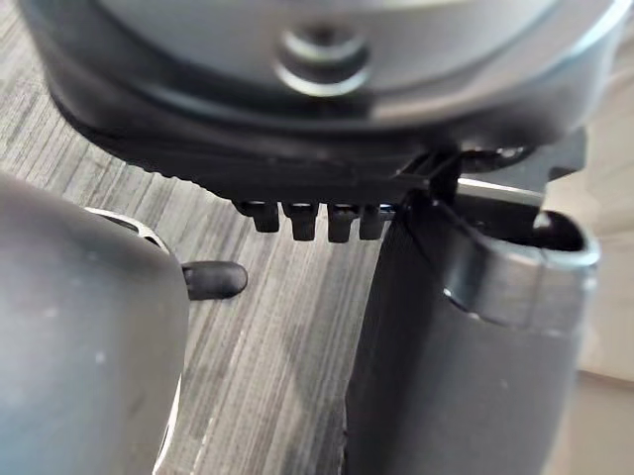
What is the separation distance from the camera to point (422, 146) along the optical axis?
53 millimetres

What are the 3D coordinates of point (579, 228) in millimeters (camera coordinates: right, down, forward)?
(45, -5, 54)

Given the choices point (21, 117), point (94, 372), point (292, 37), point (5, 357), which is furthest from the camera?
point (21, 117)

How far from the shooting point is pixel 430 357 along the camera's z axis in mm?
50

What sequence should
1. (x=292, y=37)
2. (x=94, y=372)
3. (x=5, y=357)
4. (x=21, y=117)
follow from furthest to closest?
(x=21, y=117)
(x=94, y=372)
(x=5, y=357)
(x=292, y=37)

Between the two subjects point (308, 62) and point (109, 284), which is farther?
point (109, 284)

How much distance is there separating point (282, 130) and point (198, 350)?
55.8cm

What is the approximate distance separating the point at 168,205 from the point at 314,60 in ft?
1.865

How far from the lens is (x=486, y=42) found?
40mm

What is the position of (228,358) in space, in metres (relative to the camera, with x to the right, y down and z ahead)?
(-0.184, 0.192, 0.536)

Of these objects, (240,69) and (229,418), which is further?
(229,418)

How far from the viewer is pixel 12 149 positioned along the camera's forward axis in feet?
1.563

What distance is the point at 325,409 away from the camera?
1.876ft

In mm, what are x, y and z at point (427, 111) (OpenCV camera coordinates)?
(15, -22, 47)

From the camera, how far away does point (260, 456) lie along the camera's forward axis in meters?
0.535

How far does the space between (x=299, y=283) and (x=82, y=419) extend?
488 mm

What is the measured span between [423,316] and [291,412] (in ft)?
1.929

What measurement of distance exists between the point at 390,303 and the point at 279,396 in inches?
22.30

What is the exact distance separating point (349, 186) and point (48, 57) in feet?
0.191

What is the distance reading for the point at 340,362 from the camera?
0.588m

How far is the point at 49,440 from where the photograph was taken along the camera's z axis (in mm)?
85

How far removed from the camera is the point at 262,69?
44mm

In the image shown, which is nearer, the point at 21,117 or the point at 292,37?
the point at 292,37
